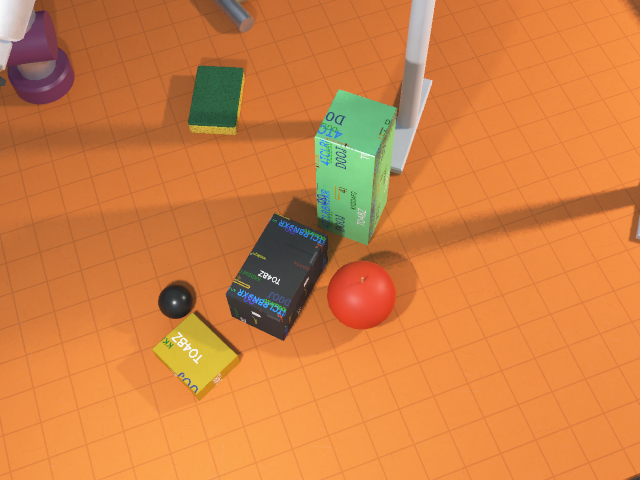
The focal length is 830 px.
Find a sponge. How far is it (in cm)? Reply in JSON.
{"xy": [216, 100], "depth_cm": 115.4}
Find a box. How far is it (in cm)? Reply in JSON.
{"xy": [353, 165], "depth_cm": 92.1}
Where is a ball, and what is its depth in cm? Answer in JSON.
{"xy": [175, 301], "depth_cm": 99.8}
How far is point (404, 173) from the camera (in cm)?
112.4
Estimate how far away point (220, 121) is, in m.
1.138
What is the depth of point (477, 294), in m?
1.041
